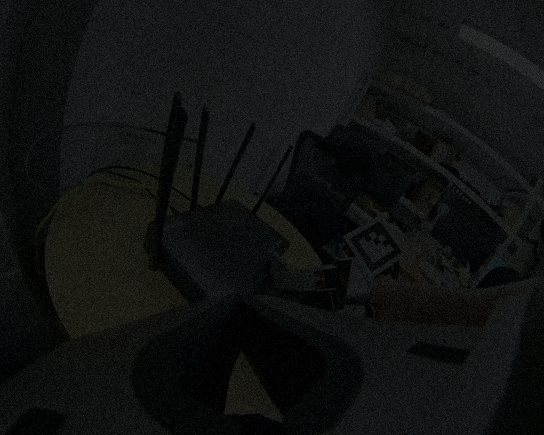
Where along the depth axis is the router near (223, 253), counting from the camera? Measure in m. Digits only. 0.285
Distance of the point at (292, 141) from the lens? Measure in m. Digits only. 1.050
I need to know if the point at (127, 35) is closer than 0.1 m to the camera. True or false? false
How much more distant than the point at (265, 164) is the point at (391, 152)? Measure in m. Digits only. 1.184
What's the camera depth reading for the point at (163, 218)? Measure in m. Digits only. 0.188
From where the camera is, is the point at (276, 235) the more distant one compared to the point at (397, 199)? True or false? false
